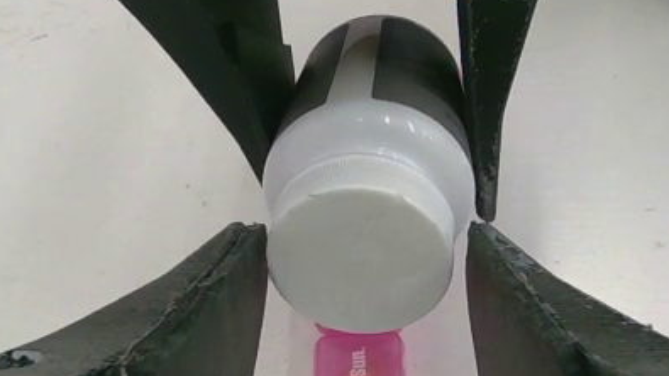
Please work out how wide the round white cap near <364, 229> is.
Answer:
~3.7 cm
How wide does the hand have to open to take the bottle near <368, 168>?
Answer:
~4.8 cm
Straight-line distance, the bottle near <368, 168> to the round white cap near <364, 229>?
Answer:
~1.2 cm
